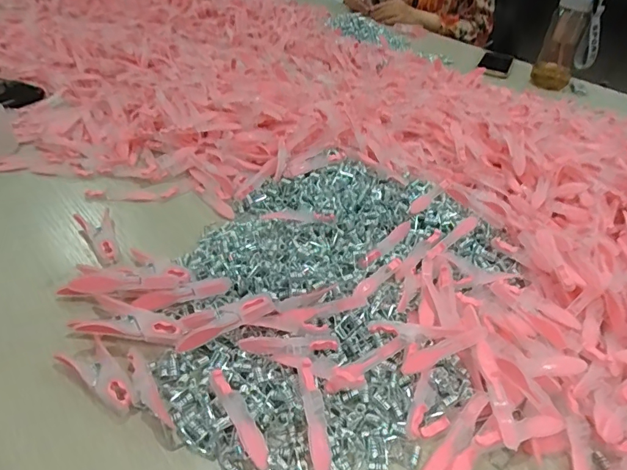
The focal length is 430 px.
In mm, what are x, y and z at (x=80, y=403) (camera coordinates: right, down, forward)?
(-167, 121, 328)

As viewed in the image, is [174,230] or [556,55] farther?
[556,55]

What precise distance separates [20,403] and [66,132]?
1.137 feet

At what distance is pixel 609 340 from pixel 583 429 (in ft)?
0.346

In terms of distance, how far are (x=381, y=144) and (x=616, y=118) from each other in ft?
1.770

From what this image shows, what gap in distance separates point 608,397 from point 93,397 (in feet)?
1.272

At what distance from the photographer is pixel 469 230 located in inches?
17.59

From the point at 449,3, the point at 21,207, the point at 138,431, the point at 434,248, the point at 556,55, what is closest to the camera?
the point at 138,431

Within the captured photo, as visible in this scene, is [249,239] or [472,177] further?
[472,177]

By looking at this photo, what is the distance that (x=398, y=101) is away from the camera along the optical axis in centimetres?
67.0

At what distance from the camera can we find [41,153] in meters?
0.536

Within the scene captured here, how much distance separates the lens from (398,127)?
2.010ft

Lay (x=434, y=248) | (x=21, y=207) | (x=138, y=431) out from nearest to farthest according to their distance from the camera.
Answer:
(x=138, y=431)
(x=434, y=248)
(x=21, y=207)

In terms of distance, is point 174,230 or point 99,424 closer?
point 99,424

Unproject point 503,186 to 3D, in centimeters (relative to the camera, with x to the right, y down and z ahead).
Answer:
(24.1, -6.2, 52.6)

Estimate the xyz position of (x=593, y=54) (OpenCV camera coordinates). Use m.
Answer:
(0.569, -0.367, 0.827)

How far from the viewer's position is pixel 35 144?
0.546 m

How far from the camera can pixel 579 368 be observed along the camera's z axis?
1.066ft

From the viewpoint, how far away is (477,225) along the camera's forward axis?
1.479ft

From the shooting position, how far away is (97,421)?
0.319 m

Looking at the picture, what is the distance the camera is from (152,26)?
31.43 inches

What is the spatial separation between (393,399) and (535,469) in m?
0.108

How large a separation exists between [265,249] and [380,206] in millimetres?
141
